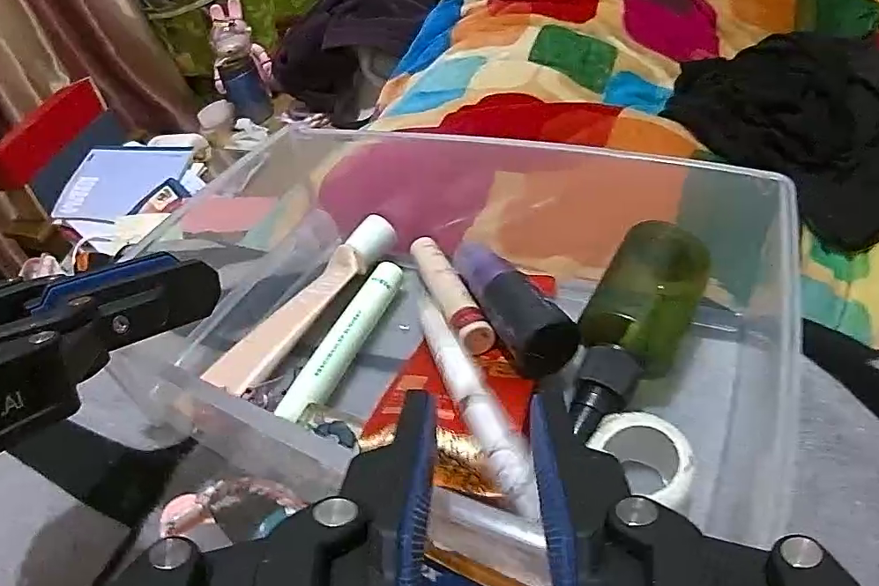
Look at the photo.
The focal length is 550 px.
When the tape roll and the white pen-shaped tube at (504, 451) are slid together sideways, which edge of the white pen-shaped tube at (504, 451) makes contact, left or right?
Right
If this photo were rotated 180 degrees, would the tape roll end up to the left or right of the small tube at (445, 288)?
Left
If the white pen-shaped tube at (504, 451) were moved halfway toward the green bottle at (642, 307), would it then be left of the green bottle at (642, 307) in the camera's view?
Yes
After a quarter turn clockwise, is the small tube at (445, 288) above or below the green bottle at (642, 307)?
Above
